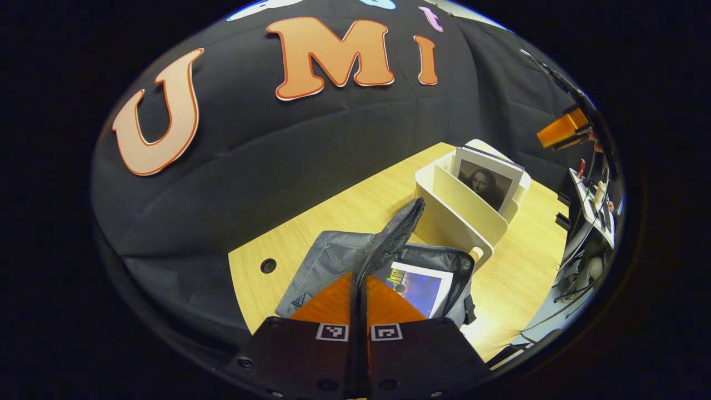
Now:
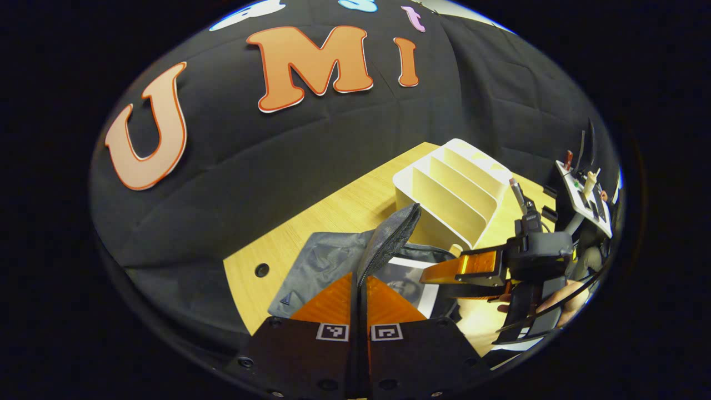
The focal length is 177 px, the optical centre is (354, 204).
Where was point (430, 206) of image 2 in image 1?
[451, 205]
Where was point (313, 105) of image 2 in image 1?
[332, 96]
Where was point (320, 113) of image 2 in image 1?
[339, 104]
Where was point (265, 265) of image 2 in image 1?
[272, 261]
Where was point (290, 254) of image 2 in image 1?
[299, 250]
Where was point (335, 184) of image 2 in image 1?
[350, 180]
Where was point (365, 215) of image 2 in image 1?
[380, 213]
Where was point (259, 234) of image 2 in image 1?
[268, 228]
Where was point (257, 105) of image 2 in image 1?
[274, 93]
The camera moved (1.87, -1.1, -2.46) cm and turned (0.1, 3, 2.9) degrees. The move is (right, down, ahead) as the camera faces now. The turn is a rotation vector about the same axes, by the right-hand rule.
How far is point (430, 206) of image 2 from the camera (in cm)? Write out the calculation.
In image 1: (451, 205)
Lens distortion: too large to triangulate
Depth ≈ 43.6 cm
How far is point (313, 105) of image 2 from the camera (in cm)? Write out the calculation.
In image 1: (332, 96)
Lens distortion: too large to triangulate
Depth ≈ 40.5 cm
